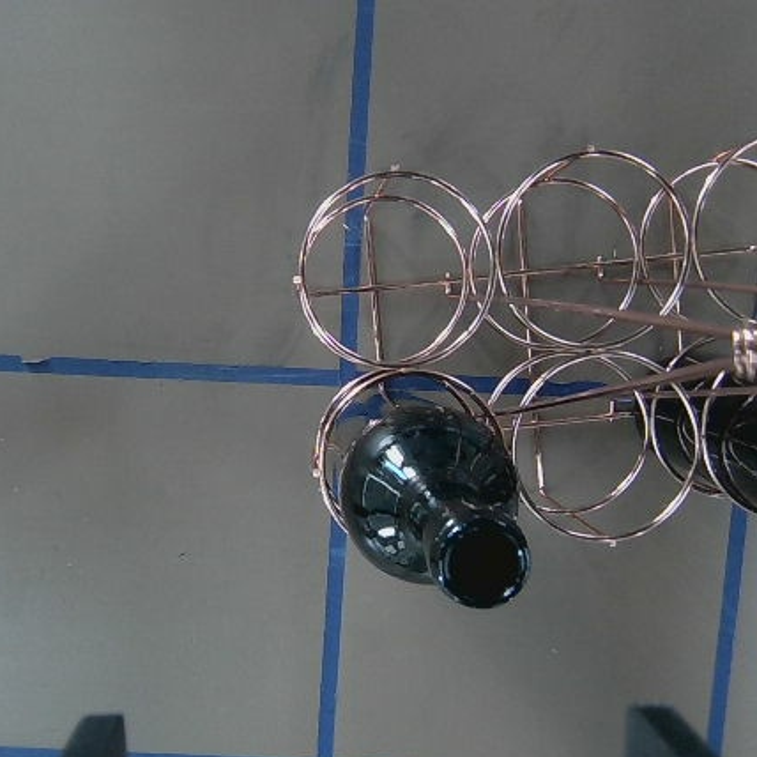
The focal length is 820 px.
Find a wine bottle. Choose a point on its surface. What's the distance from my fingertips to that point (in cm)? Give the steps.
Where the fingertips would meet: pixel (372, 726), depth ≈ 16.0 cm
Wine bottle: pixel (430, 481), depth ≈ 30.1 cm
Ahead = object depth - fingertip depth = 30.1 - 16.0 = 14.1 cm
Right of the fingertips ≈ 3.1 cm
Down from the fingertips ≈ -3.7 cm
Straight-line distance = √(ahead² + right² + down²) = √(14.1² + 3.1² + (-3.7)²) = 14.9 cm
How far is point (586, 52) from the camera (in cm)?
46.2
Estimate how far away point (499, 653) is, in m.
0.495
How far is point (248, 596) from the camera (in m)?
0.491
